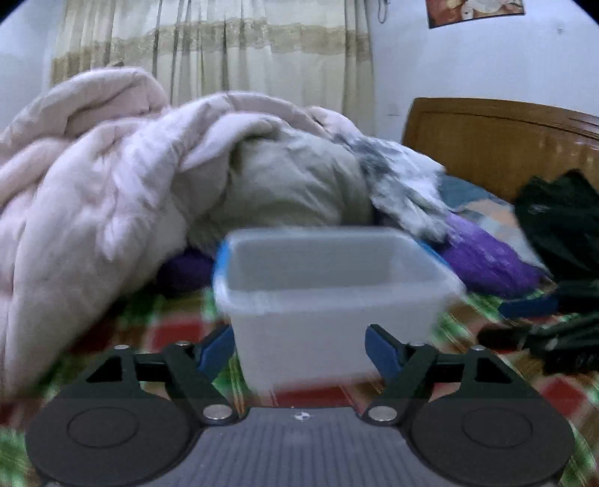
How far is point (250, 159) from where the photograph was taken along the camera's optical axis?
49.5 cm

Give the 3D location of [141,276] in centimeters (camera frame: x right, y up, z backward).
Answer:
(-27.8, -2.2, -43.4)

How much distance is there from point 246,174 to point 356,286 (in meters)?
0.28

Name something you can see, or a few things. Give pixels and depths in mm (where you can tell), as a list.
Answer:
- clear container (337,299)
- plaid bed (172,330): 411 mm

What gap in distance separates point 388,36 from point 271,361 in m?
2.32

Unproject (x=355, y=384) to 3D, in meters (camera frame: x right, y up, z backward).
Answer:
(0.071, -0.151, -0.322)

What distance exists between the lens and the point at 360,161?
2.065 feet

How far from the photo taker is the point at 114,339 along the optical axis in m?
0.38

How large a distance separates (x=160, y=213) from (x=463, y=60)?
5.431 ft

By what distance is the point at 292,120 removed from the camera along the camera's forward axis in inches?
26.41

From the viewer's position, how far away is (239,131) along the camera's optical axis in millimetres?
453

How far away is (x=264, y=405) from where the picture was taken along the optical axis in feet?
0.96

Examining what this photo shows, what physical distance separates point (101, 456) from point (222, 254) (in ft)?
0.98

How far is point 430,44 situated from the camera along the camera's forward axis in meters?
1.19

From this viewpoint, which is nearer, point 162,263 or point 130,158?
point 130,158

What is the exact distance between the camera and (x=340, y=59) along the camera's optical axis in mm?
1695

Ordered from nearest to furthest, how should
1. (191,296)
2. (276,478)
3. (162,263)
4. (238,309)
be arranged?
(276,478) → (238,309) → (162,263) → (191,296)

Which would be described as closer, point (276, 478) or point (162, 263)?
point (276, 478)
